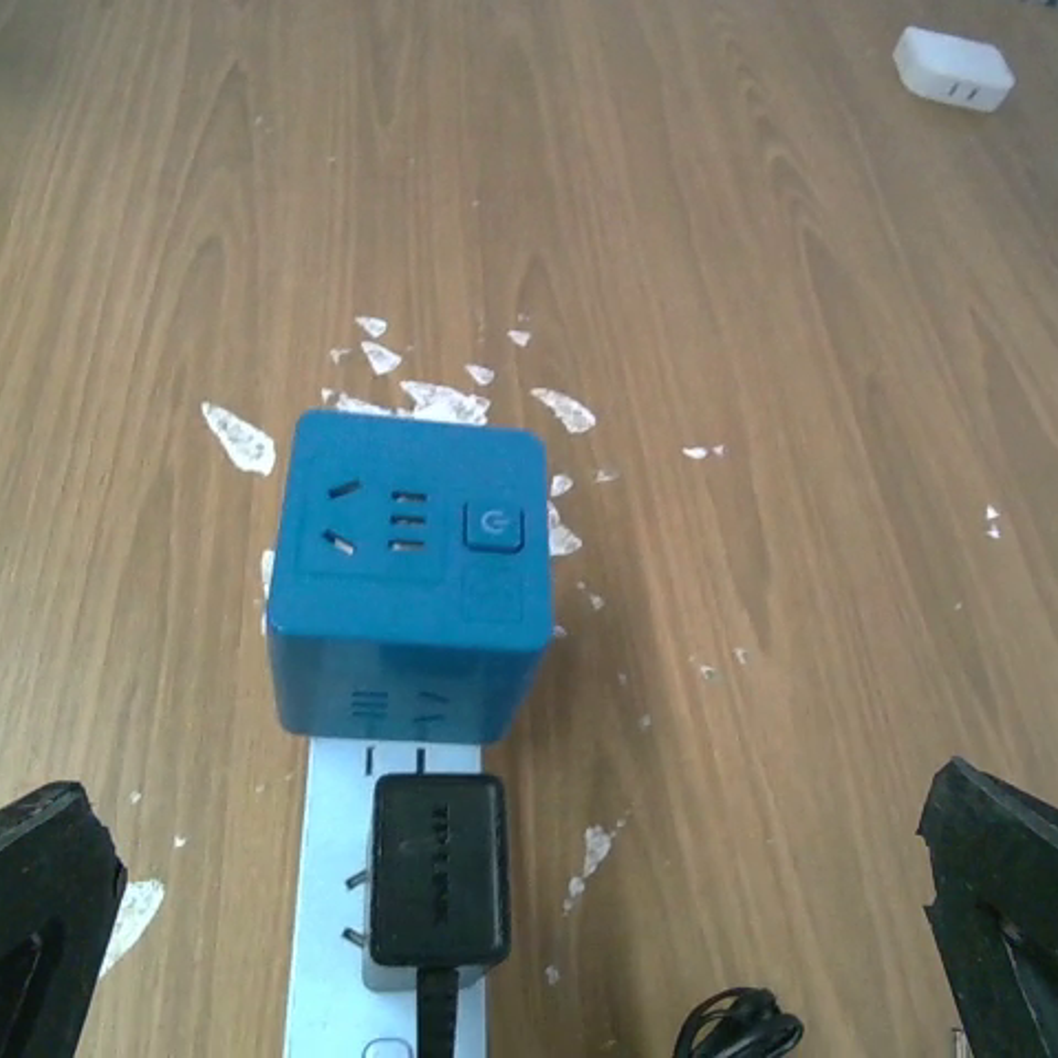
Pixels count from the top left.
Query: A graduated filter darkens the photo progressively toward its top edge. Which of the white power strip or the blue cube socket gets darkened more?
Result: The blue cube socket
Query: After rotating the image 180 degrees, would the blue cube socket be shown lower than the white power strip?
Result: Yes
Query: To hide the white power strip, which half of the photo should you cover, the right or left?
Result: Left
